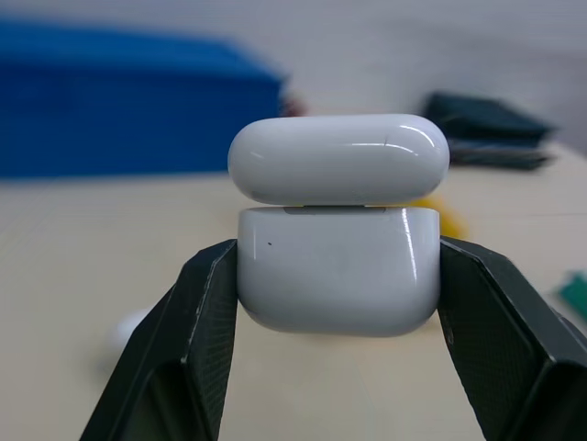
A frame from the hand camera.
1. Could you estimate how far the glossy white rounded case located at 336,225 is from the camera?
8.6 cm.
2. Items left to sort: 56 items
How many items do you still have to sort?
I still have 56 items to sort.
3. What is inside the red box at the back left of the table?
The box at the back left is blue, not red, and its contents can't be seen.
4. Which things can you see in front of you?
white earbud case, black gripper fingers, blue box, dark stacked item, yellow object, green object, small white object, pale table
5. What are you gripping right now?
a white earbud charging case
